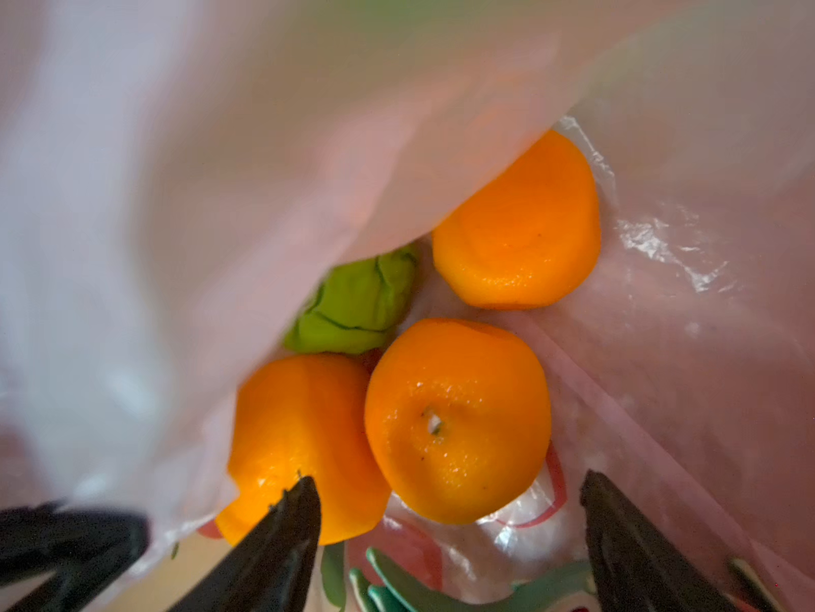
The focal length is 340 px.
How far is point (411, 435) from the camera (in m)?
0.12
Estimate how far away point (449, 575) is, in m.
0.15
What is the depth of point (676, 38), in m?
0.18
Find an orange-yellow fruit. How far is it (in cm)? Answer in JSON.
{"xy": [459, 419], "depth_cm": 11.6}
